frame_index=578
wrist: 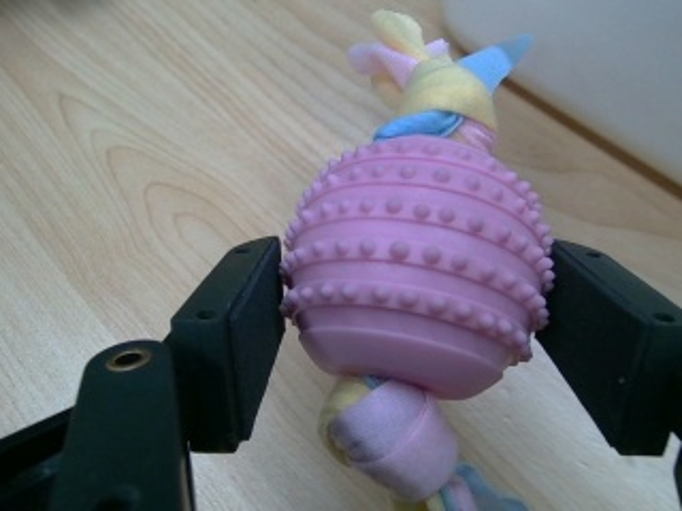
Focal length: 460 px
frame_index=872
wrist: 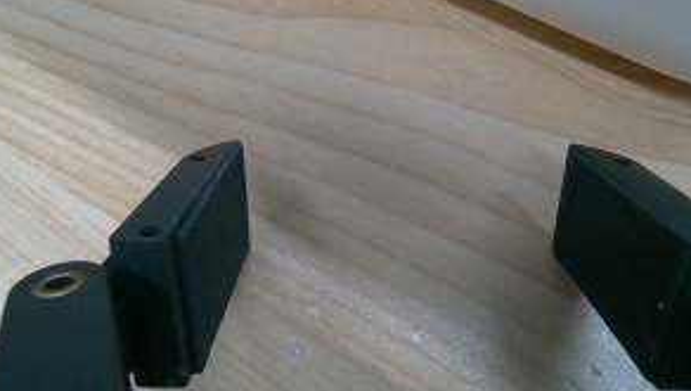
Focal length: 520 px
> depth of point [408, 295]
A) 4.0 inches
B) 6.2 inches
A
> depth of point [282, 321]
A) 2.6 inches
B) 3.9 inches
B
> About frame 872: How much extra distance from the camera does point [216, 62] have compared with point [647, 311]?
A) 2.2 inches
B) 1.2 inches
A
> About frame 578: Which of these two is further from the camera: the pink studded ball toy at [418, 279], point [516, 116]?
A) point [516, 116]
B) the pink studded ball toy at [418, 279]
A
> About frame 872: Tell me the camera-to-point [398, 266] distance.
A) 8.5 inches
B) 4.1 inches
B
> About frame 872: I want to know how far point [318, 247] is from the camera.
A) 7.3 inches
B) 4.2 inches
B
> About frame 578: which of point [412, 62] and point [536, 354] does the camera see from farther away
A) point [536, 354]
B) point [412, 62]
A
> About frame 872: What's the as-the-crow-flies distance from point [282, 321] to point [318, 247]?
0.6 inches
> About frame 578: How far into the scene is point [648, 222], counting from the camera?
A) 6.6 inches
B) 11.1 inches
A
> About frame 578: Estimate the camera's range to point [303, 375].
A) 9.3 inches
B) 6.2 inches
B
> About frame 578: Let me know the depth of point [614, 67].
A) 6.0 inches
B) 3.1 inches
A
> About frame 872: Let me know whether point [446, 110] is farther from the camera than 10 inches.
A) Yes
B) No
B
